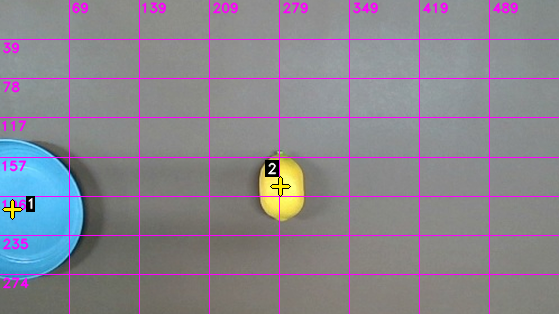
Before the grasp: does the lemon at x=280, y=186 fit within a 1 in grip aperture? nope
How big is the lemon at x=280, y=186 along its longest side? approx. 3.5 in
